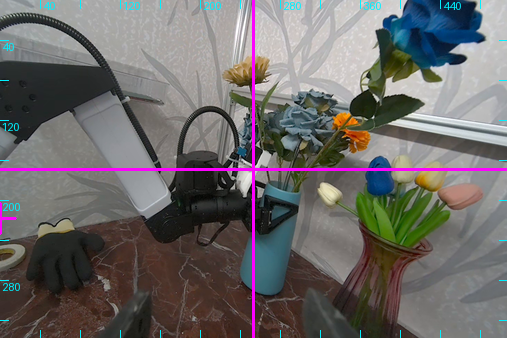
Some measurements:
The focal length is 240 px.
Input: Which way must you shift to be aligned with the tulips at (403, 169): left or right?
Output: right
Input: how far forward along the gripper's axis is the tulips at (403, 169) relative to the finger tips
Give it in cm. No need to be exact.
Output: 28 cm
